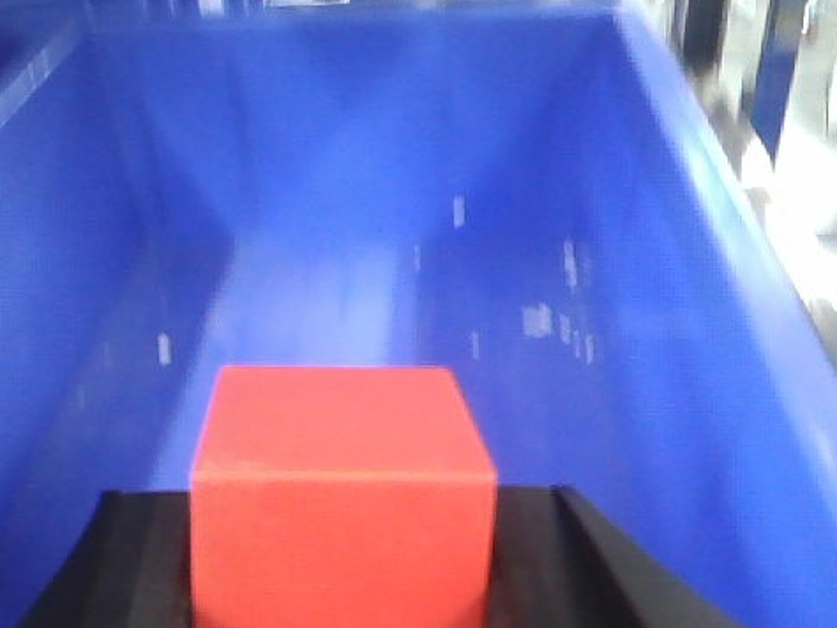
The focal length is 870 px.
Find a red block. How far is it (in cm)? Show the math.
Location: (345, 482)
Opposite edges: (193, 545), (490, 545)
Size in the image = 490 - 193 = 297 px
Physical size ~ 3.4 cm
Depth = focal length * physical size / size in the image = 870 * 3.4 / 297 = 10.0 cm
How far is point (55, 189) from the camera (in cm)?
51.1
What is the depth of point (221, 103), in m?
0.585
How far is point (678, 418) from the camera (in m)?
0.367
